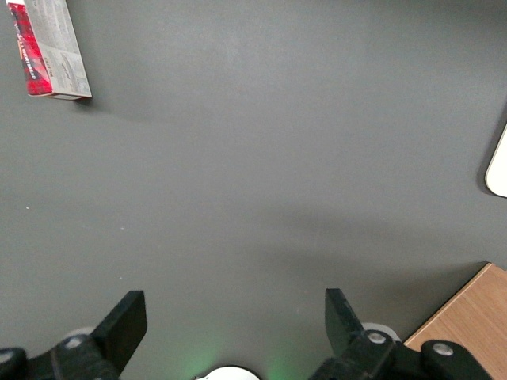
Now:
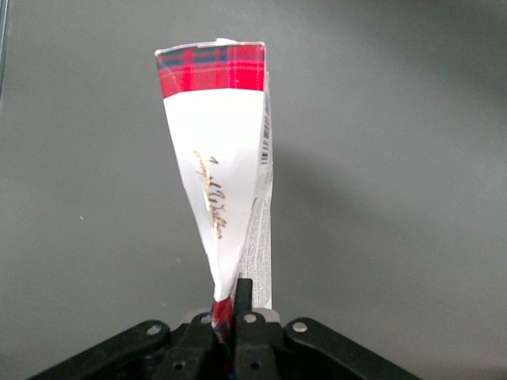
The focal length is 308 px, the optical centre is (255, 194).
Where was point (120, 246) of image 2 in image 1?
[67, 228]
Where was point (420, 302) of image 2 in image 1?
[357, 216]
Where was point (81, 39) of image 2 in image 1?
out of view
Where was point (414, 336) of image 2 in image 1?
[364, 254]
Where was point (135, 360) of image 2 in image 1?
on the gripper
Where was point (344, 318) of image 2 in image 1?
[291, 251]
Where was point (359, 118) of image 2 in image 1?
[244, 49]
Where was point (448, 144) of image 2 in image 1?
[331, 52]
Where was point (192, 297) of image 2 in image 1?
[145, 264]
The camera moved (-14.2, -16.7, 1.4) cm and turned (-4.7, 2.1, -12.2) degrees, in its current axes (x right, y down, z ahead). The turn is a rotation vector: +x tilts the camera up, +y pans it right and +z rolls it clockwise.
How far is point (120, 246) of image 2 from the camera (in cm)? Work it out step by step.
Same point in image 1: (67, 228)
Lens distortion: small
With the camera's turn undone = (67, 228) rotated by (4.7, -2.1, 12.2) degrees = (51, 161)
Shift in y = 161 - 246 = -85 px
Pixels from centre = 161 - 194 = -33 px
Depth = (focal length * move down - pixels from centre * move ahead) / shift = (308 * (-16.7) - (-33) * 1.4) / (-85) = (-5143.6 - (-46.2)) / (-85) = -5097.4 / (-85) = 60.0 cm
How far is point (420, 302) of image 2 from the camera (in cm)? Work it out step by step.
Same point in image 1: (357, 216)
Lens distortion: small
With the camera's turn undone = (357, 216) rotated by (4.7, -2.1, 12.2) degrees = (340, 210)
Shift in y = 210 - 302 = -92 px
Pixels from centre = 210 - 194 = 16 px
Depth = (focal length * move down - pixels from centre * move ahead) / shift = (308 * (-16.7) - 16 * 1.4) / (-92) = (-5143.6 - 22.4) / (-92) = -5166 / (-92) = 56.2 cm
